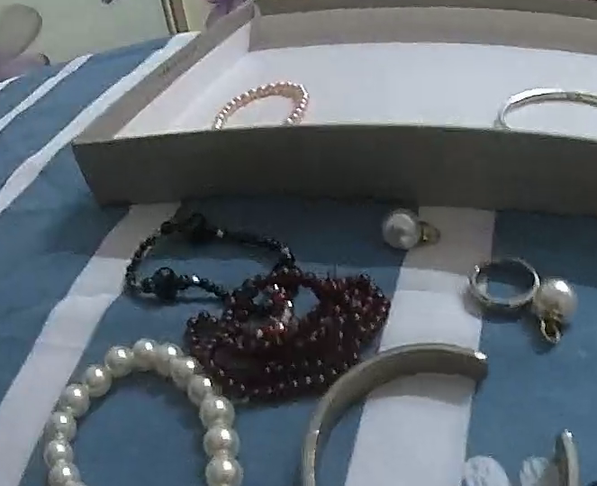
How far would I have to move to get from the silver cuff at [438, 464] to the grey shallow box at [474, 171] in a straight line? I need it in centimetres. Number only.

10.2

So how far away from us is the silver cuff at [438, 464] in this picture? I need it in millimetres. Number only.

120

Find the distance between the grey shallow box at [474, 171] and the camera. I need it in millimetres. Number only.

181

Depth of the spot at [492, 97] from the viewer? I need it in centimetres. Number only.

26.0

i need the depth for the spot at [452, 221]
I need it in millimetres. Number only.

189

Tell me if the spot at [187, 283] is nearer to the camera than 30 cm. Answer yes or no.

Yes

